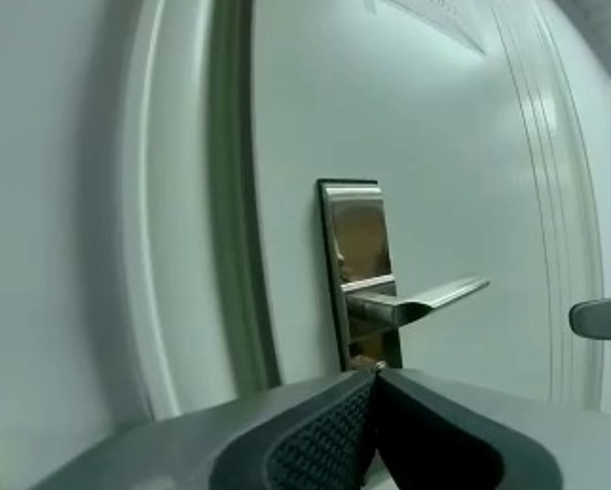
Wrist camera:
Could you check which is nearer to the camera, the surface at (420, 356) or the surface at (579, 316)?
surface at (579, 316)
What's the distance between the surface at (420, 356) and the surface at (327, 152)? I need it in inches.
9.6
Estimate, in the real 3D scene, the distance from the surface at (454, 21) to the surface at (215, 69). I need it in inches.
17.4
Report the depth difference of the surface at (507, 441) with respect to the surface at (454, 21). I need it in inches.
-13.1
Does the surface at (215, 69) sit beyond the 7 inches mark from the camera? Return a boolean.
true
